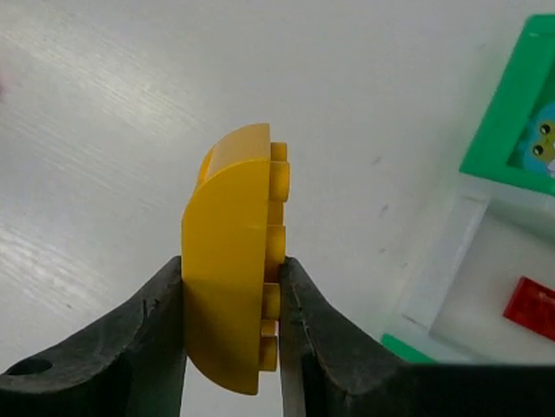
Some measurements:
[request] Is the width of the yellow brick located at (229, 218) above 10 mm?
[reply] Yep.
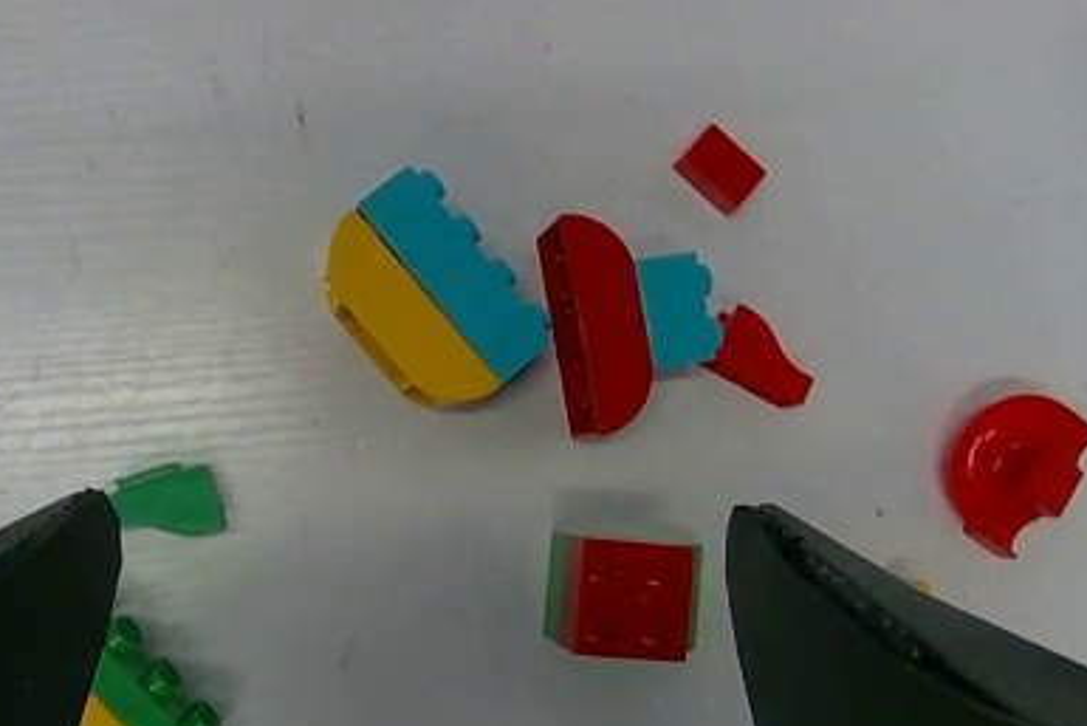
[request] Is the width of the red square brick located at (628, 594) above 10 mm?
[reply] Yep.
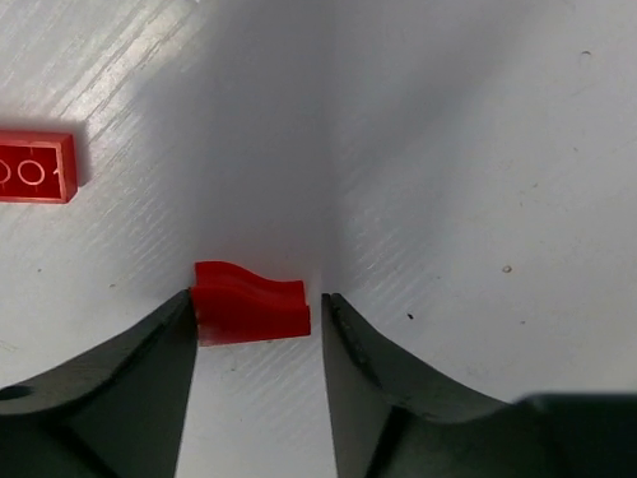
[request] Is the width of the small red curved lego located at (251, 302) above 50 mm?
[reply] Nope.
